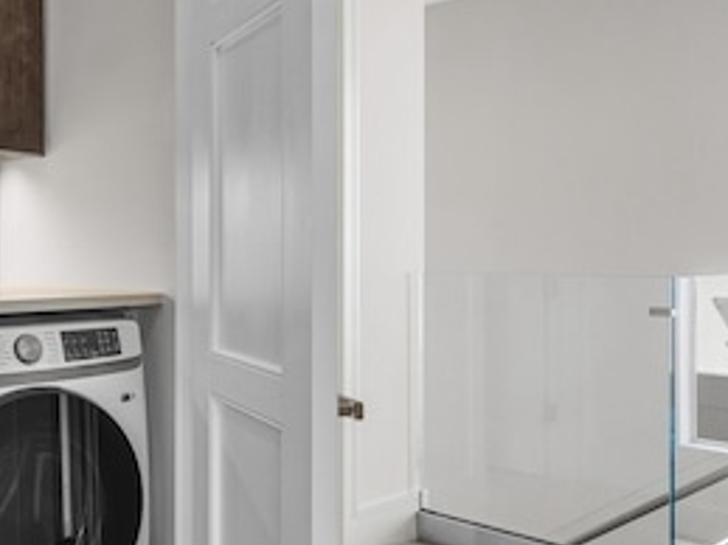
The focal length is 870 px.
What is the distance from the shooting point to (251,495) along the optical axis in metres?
1.45

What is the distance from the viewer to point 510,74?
602 cm

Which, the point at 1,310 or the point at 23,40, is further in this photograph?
the point at 23,40

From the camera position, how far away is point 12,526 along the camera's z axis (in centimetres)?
169

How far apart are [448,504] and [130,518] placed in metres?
1.58

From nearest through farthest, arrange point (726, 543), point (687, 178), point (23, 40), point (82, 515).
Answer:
point (82, 515) < point (23, 40) < point (726, 543) < point (687, 178)

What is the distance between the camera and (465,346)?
132 inches

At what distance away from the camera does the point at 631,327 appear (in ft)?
9.98

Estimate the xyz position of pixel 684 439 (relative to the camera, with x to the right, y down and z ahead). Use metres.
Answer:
(0.96, 0.52, 2.92)

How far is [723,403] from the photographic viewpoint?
322cm

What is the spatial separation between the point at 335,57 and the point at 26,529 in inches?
45.9

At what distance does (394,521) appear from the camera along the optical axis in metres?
3.17

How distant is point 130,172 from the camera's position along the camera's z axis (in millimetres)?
2174

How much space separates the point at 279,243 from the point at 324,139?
0.63 feet

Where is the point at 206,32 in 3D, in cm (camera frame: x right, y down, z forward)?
(-31, -47, 166)

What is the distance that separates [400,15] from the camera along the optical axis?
3218mm

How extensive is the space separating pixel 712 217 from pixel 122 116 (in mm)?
3859

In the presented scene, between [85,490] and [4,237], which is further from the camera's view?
[4,237]

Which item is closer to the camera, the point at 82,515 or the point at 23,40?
the point at 82,515

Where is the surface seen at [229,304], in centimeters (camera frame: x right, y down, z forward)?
(-25, 6, 158)

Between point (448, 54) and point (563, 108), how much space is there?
100 cm

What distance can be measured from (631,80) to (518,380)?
2816 mm

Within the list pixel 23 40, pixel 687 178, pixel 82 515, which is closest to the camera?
pixel 82 515
